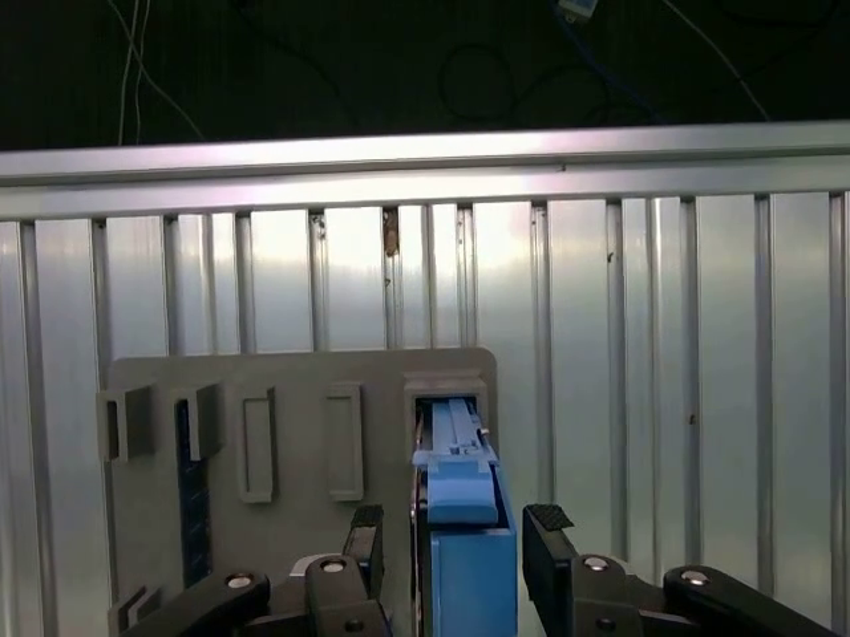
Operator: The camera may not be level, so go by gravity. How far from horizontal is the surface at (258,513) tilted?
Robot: 1 degree
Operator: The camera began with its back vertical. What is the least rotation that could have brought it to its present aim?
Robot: 89 degrees
